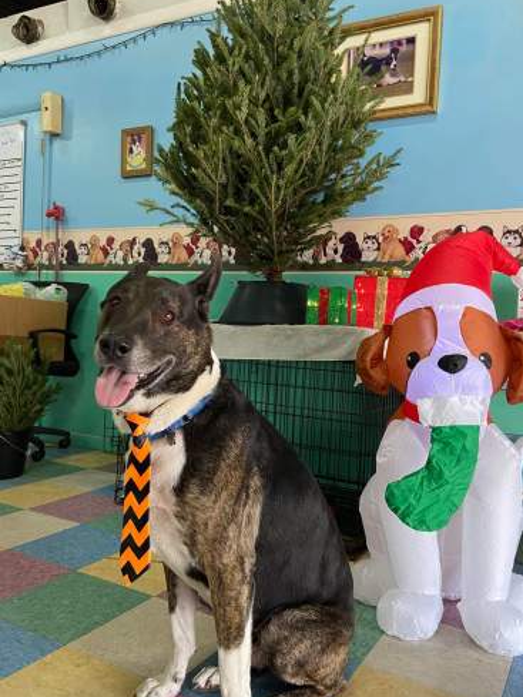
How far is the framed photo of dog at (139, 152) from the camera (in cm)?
381.1
